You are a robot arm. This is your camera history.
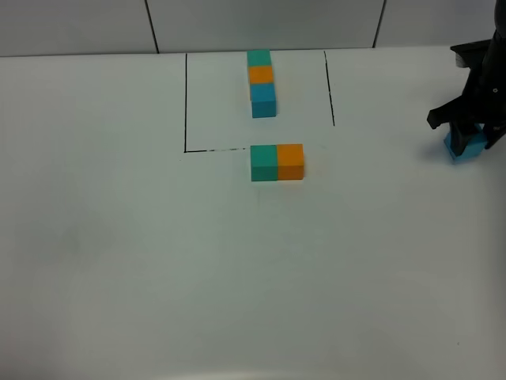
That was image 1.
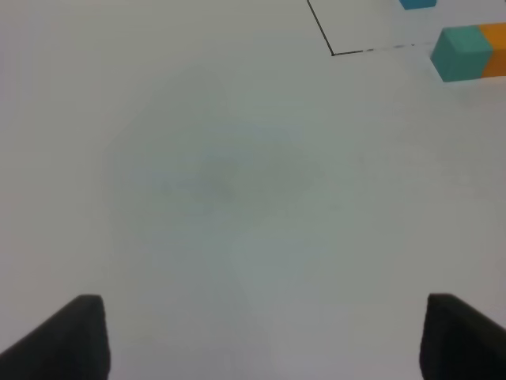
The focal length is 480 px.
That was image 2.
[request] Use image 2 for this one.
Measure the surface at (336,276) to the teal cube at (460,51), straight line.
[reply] About 286 mm.
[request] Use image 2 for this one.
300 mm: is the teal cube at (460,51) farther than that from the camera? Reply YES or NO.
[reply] YES.
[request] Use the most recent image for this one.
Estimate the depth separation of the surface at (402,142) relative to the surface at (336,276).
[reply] About 89 mm.
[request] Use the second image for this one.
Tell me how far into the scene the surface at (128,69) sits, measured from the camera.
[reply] About 507 mm.
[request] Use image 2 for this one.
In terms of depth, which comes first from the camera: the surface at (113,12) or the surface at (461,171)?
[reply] The surface at (461,171).
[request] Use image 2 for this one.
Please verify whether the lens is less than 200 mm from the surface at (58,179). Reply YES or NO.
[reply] NO.
